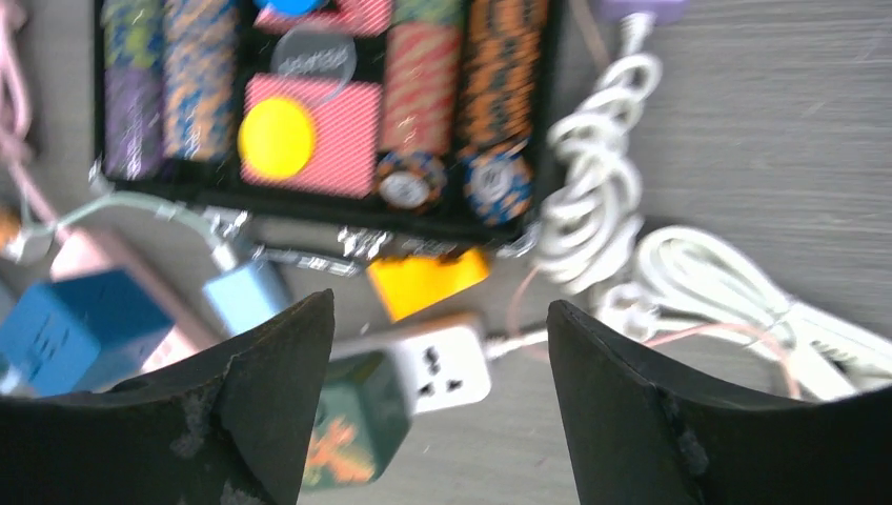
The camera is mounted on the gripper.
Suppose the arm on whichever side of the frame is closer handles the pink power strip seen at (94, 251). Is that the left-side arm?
Yes.
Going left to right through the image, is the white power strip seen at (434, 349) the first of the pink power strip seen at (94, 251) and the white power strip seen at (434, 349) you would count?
No.
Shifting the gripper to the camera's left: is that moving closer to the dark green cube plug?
Yes.
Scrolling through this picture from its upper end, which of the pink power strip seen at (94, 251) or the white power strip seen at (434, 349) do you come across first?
The pink power strip.
